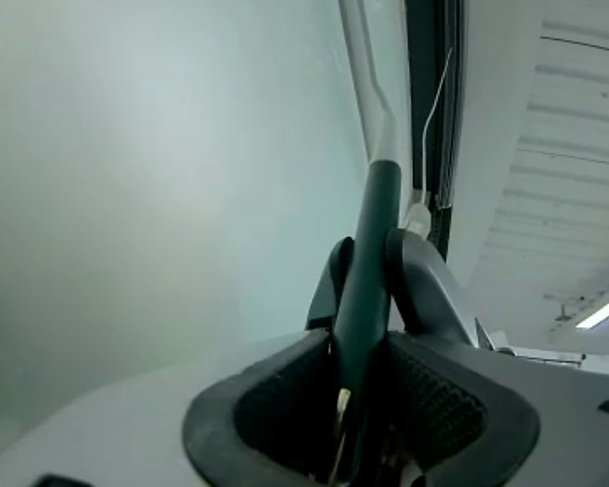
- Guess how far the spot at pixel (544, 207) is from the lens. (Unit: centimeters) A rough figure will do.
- It's roughly 136 centimeters from the lens.
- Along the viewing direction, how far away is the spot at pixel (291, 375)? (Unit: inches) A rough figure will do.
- 3 inches from the camera.
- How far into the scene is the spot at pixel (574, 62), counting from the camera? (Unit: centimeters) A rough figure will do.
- About 63 centimeters.
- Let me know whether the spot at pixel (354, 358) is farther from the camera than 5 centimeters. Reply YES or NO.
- YES.
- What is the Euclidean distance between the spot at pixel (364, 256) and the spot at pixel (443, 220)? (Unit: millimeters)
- About 648 millimeters apart.
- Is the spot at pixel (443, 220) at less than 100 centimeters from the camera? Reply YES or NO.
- YES.
